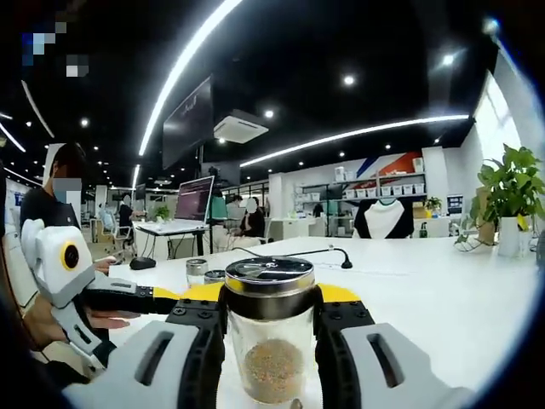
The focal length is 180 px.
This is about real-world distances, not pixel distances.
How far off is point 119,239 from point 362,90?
5373 mm

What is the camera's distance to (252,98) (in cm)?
287.5

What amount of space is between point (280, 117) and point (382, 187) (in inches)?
129.42

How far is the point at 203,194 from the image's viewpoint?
0.855 metres

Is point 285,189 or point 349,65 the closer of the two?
point 349,65

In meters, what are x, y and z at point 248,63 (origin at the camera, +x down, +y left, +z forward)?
(-2.040, 0.323, 2.005)

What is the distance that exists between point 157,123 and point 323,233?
471.2 centimetres

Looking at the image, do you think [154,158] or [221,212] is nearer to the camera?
[221,212]

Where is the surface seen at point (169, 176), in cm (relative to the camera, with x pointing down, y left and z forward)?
(-90.8, 332.7, 524.4)

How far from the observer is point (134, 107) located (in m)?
2.346

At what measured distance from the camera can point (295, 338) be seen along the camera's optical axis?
82 mm

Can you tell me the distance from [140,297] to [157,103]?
2.930m

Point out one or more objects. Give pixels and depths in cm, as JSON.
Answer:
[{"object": "seasoning bottle", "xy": [271, 336], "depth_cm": 7.9}, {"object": "open laptop", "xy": [192, 200], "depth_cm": 90.5}]

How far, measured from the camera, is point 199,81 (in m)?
2.234

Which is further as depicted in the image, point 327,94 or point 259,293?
point 327,94

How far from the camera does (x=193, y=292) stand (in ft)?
0.277

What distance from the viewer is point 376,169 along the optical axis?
4683mm

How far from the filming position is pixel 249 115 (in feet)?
9.928
